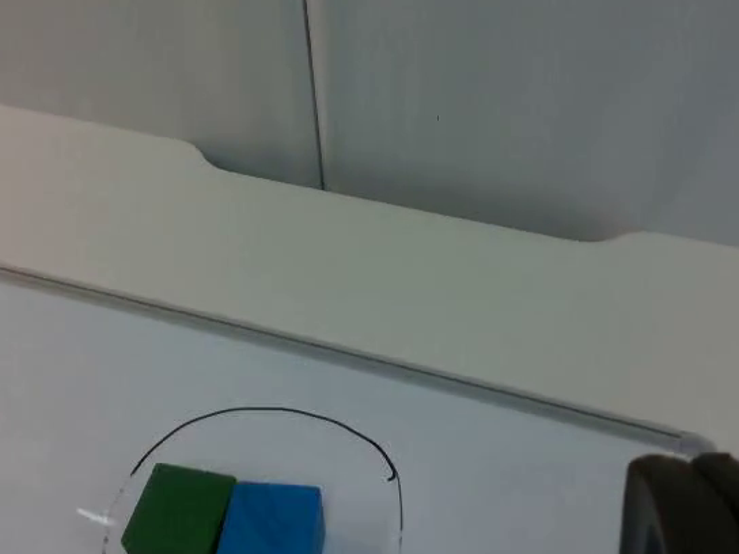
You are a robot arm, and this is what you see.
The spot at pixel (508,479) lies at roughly 51.4 centimetres from the camera.
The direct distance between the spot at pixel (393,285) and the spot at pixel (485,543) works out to 22.4 centimetres.
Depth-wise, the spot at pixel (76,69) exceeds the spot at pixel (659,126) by 15.2 centimetres.
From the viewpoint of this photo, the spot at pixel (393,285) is 64.4 centimetres away.
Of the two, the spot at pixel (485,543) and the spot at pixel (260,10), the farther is the spot at pixel (260,10).
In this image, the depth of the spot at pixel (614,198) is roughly 68.2 centimetres.
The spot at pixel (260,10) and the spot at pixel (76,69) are 21.4 centimetres apart.
